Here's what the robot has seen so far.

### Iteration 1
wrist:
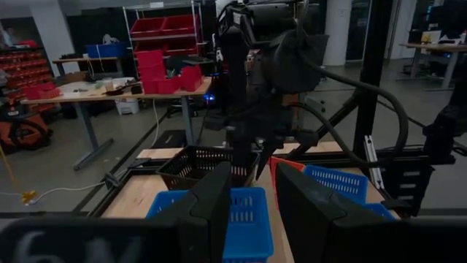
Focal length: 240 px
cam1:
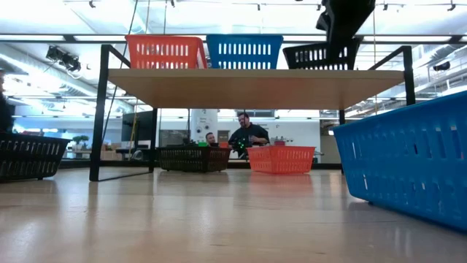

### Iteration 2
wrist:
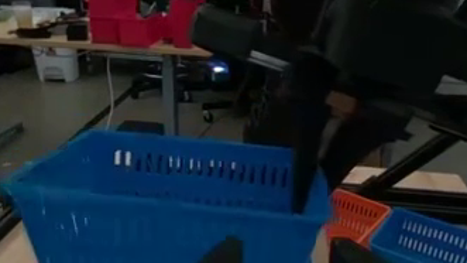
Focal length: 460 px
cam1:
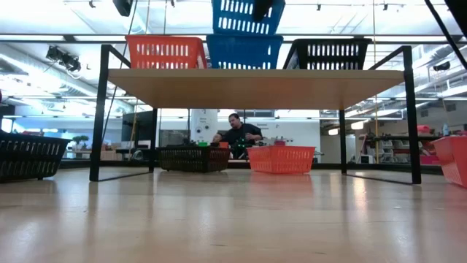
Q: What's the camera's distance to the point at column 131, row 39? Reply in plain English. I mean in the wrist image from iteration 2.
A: 2.20 metres or so.
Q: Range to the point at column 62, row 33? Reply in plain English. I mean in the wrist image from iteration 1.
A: Close to 4.61 metres.
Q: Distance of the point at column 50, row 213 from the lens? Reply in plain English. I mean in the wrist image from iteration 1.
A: It's about 1.93 metres away.
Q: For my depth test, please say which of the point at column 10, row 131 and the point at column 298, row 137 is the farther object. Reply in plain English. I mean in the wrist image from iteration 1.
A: The point at column 10, row 131 is further.
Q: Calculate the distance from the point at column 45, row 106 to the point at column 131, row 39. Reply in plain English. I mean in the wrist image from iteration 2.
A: Best guess: 1.86 metres.
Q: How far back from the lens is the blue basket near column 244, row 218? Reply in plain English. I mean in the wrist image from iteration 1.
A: The blue basket near column 244, row 218 sits about 0.35 metres away.
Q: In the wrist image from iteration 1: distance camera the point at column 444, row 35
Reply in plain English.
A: 4.37 metres or so.
